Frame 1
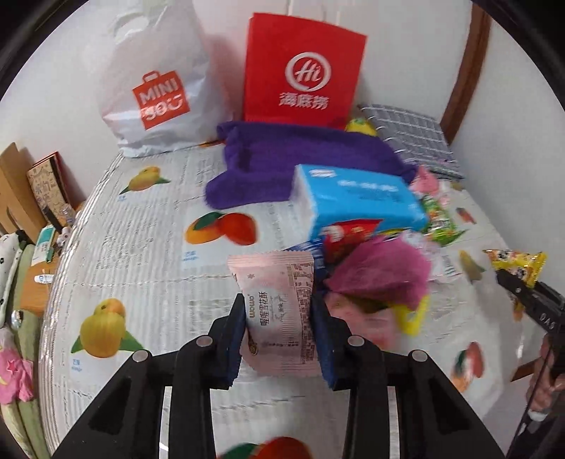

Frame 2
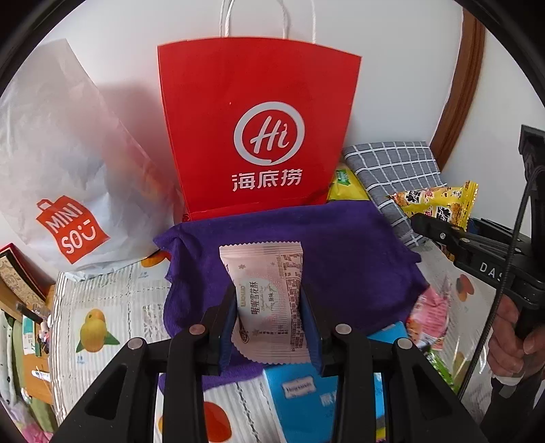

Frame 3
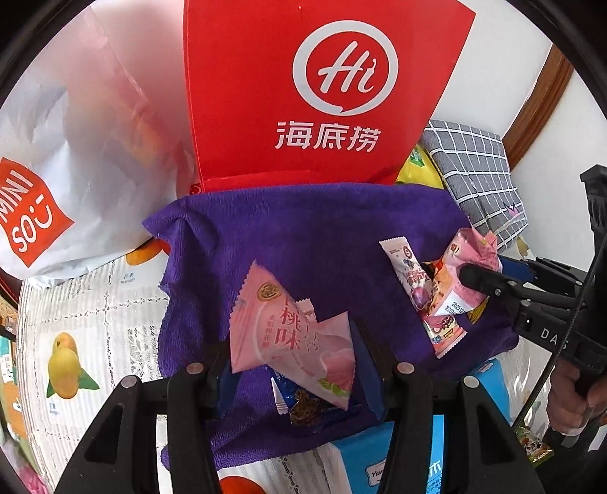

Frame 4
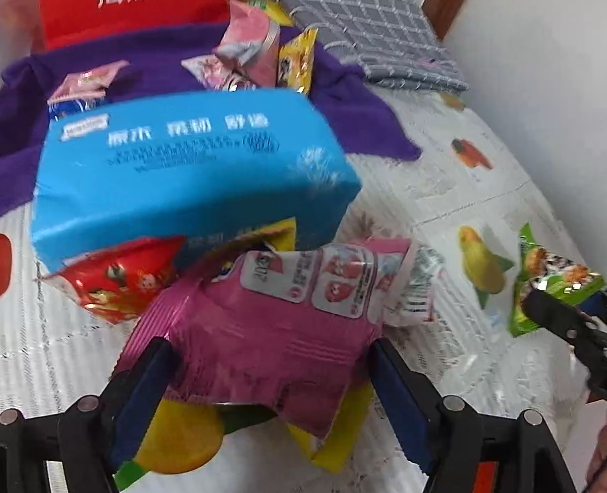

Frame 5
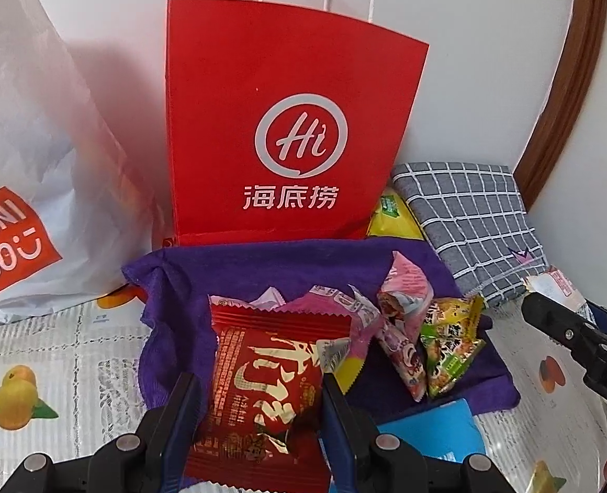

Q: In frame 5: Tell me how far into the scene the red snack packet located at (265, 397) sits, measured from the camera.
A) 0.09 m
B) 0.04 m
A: A
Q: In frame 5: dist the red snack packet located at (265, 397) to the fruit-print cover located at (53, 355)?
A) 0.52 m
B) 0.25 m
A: B
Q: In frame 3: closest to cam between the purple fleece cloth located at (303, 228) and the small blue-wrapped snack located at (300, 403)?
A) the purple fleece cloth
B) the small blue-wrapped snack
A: B
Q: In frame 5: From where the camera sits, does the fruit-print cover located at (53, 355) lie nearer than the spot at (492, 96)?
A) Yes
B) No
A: A
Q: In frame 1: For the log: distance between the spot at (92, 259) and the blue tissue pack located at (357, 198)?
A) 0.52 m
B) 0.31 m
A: B
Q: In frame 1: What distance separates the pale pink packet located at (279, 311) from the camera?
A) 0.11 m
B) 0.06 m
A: A
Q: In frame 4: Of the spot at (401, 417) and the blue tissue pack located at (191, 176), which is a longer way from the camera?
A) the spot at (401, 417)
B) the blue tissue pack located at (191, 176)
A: B
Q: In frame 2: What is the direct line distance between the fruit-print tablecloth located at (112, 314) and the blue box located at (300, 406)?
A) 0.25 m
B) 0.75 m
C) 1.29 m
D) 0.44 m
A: A
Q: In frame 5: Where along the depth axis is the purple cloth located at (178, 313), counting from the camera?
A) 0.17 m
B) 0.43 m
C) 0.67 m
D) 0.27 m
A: D
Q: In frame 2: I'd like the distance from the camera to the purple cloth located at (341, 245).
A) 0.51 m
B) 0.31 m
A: B
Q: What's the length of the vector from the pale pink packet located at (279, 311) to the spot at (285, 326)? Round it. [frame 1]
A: 0.01 m
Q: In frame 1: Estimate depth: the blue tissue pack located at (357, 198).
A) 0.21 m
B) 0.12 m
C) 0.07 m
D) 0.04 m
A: A
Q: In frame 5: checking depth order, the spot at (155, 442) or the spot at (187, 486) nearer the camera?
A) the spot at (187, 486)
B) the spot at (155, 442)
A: B
